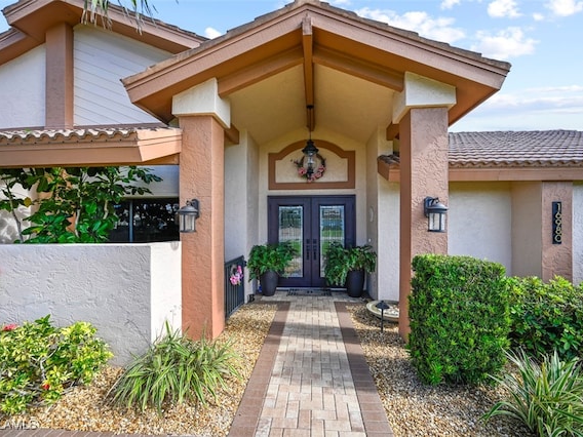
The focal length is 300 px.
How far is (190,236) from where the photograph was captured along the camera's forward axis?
4.97 m

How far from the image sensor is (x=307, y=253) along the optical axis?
9120mm

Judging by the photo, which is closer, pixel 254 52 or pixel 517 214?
pixel 254 52

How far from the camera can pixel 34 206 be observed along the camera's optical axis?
7.30 meters

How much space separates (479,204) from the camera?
23.4ft

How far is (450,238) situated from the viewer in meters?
7.14

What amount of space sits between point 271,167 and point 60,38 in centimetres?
591

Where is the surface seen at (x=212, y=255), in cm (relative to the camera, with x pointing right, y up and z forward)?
(-128, -61, 499)

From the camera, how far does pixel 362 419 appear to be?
3098mm

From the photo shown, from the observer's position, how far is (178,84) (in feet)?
16.0

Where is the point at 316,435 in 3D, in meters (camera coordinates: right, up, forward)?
(0.24, -2.05, 2.87)

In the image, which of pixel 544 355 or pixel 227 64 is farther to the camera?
pixel 227 64

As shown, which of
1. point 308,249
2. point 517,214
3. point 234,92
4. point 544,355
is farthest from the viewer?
point 308,249

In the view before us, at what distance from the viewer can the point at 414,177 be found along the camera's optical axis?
4800 mm

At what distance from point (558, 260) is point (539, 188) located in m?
1.51

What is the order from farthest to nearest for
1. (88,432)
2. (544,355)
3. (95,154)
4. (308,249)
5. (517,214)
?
(308,249)
(517,214)
(95,154)
(544,355)
(88,432)

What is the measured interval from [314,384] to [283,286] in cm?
543

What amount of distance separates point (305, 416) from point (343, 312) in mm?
3750

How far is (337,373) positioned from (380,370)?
1.96ft

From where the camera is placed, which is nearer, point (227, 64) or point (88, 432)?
point (88, 432)

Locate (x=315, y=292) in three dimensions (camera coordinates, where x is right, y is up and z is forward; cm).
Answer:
(69, -211, 862)

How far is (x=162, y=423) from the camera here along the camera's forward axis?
120 inches

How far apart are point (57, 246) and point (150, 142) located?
1911 mm
